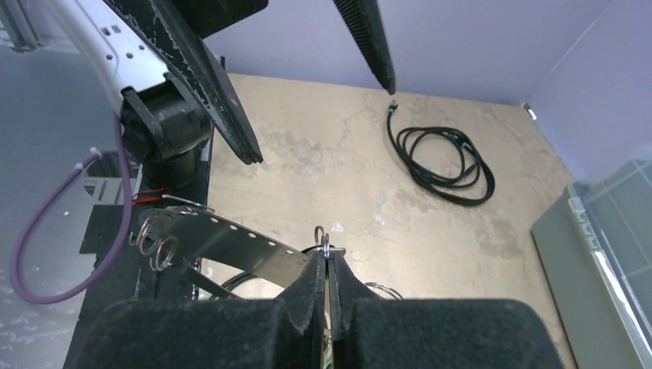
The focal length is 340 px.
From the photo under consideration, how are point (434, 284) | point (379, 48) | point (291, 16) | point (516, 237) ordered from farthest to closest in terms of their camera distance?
1. point (291, 16)
2. point (516, 237)
3. point (434, 284)
4. point (379, 48)

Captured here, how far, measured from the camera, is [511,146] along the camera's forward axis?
701 millimetres

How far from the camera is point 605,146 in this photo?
0.653 metres

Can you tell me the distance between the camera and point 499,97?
2.679ft

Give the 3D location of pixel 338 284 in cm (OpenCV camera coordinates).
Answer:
(0.2, 2.8, 9.8)

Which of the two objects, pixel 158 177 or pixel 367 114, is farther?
pixel 367 114

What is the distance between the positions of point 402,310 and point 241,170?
1.605 ft

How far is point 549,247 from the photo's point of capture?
0.508 m

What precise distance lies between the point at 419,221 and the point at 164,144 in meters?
0.369

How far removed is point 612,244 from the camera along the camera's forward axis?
40.9 centimetres

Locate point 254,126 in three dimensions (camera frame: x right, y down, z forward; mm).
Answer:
(-132, -106, 562)

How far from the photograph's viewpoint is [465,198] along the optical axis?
1.867 ft

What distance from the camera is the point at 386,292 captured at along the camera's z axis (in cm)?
43.6

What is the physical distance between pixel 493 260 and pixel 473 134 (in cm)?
29.5

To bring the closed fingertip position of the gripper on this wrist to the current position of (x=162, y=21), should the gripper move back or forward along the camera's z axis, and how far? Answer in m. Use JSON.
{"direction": "back", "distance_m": 0.033}

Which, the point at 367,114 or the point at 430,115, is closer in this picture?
the point at 367,114

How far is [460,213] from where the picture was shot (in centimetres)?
55.1

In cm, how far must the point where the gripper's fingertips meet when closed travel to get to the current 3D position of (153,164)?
33.2

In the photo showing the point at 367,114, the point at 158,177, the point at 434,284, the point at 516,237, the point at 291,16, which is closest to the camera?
the point at 158,177

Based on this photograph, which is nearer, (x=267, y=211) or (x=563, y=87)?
(x=267, y=211)

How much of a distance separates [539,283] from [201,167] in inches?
21.00

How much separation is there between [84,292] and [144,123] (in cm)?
19.1

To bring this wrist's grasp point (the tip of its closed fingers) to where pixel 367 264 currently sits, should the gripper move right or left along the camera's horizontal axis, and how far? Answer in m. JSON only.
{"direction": "right", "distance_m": 0.050}

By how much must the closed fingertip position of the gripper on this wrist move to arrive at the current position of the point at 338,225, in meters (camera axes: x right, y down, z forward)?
(0.011, 0.026, 0.333)

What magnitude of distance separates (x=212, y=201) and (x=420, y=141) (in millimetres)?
393

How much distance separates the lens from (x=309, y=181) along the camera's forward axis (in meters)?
0.518

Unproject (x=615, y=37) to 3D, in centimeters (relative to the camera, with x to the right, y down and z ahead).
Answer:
(55.4, -29.7, 64.6)
